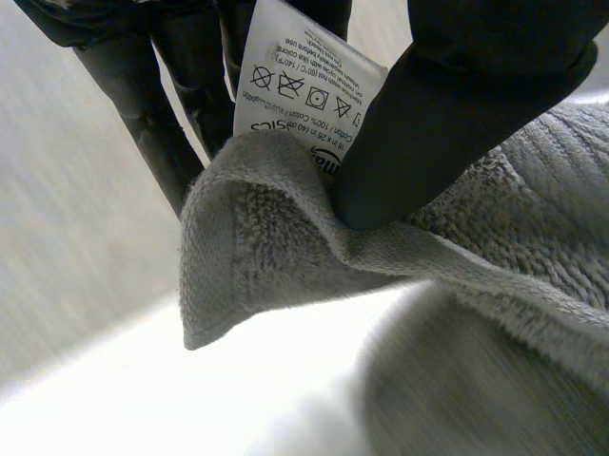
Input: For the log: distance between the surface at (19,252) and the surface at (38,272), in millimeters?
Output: My estimate is 34 millimeters.
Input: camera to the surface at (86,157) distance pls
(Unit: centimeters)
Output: It's about 51 centimeters away.
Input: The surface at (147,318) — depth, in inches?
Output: 21 inches, roughly.
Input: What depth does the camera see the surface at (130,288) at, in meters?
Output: 0.55 meters.
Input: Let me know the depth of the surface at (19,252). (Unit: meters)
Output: That's 0.49 meters.
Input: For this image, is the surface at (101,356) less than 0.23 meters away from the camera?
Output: nope
